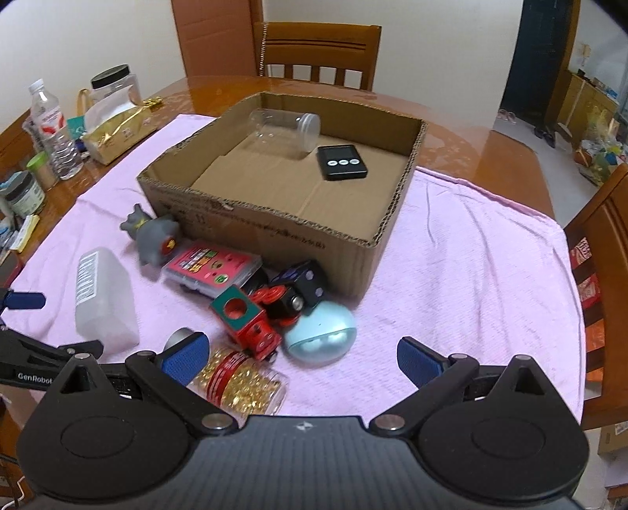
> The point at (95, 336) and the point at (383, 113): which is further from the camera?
The point at (383, 113)
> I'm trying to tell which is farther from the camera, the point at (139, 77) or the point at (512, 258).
The point at (139, 77)
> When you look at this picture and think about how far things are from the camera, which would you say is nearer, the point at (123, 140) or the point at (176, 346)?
The point at (176, 346)
